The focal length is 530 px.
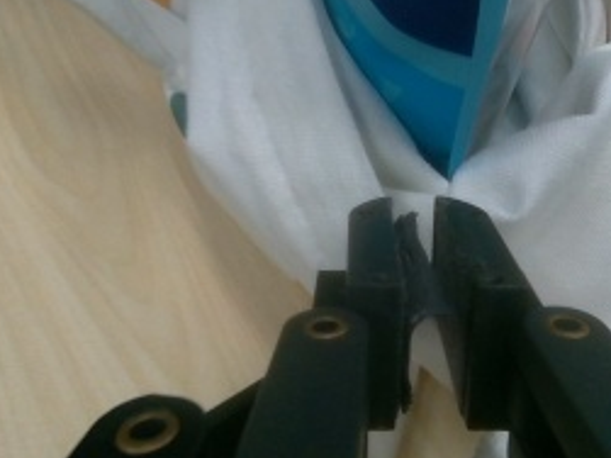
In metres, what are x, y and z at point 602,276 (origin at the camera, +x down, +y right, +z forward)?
(0.014, 0.088, 0.149)

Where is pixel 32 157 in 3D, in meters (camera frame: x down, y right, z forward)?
(-0.028, -0.104, 0.215)

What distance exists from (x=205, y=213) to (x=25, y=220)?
0.215 feet

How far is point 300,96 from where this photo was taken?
13.7 cm

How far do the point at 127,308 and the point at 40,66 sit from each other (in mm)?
119

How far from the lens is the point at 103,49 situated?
23.4cm

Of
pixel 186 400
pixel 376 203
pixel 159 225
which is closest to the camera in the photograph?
pixel 186 400

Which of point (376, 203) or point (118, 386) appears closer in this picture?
point (376, 203)

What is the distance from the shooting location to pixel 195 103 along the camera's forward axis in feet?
0.509

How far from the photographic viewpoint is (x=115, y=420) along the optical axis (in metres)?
0.062

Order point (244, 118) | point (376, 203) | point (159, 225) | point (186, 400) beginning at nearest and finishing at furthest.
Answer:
point (186, 400)
point (376, 203)
point (244, 118)
point (159, 225)

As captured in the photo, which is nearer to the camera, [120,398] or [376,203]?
[376,203]

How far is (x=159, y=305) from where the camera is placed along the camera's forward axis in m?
0.185

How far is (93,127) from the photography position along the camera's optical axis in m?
0.218

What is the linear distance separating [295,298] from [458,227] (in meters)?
0.099

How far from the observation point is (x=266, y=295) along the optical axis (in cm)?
18.2

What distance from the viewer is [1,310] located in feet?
0.625

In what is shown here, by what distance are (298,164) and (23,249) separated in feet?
0.387

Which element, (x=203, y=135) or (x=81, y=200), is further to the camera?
(x=81, y=200)

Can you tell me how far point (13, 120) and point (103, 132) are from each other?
0.038 m

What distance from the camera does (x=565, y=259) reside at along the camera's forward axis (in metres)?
0.149

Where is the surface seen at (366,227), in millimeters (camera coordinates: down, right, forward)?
(0, 11, 93)

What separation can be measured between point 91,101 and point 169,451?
0.196m
